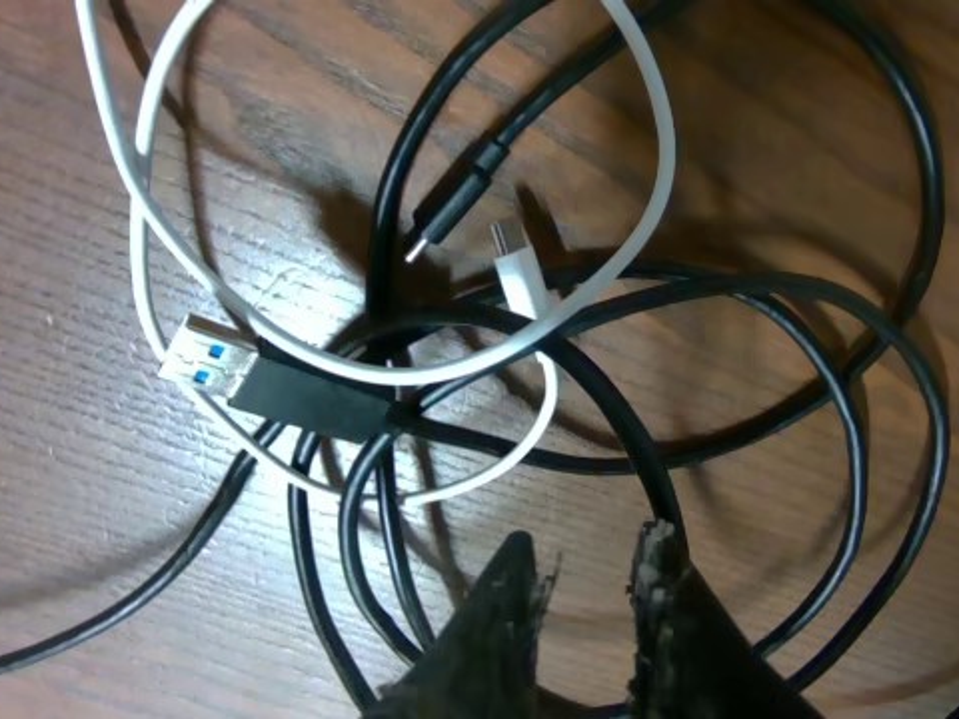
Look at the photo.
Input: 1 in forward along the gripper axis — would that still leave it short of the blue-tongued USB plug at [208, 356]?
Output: yep
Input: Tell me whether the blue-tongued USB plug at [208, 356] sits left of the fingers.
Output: yep
